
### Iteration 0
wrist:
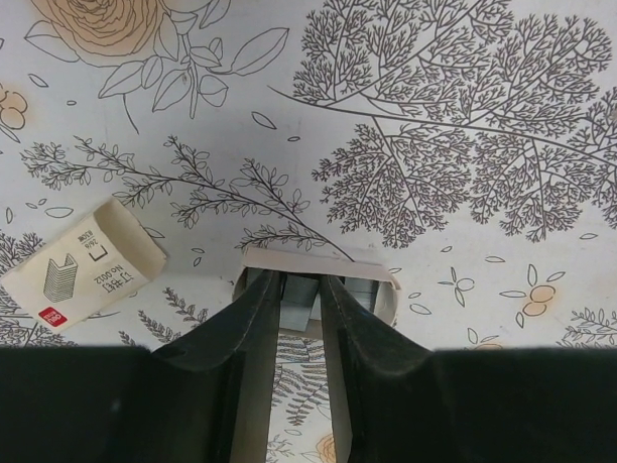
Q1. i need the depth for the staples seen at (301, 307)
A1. Approx. 16.4cm

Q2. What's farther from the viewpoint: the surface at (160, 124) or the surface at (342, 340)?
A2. The surface at (160, 124)

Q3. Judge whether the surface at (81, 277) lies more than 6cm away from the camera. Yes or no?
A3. Yes


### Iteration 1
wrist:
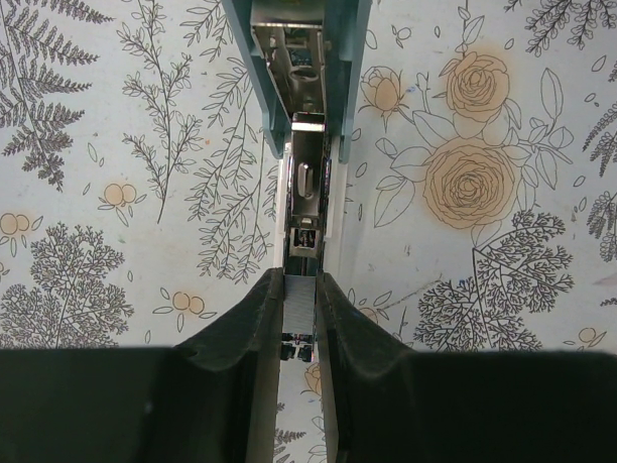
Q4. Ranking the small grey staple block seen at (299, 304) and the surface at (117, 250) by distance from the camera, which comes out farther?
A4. The surface at (117, 250)

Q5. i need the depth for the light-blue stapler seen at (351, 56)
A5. Approx. 9.8cm

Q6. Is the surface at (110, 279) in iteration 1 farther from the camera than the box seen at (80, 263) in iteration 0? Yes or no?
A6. Yes

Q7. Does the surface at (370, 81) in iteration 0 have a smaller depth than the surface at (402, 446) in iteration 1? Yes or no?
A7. No

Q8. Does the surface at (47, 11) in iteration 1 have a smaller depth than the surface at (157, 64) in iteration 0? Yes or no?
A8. No

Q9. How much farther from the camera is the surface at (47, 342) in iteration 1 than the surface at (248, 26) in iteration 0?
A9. 9.4cm

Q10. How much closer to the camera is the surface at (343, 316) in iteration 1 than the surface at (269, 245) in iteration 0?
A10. 5.4cm

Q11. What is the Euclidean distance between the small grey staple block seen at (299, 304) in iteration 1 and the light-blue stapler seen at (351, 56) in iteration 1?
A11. Approx. 9.8cm

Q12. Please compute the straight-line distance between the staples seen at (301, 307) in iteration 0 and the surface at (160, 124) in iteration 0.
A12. Approx. 8.8cm

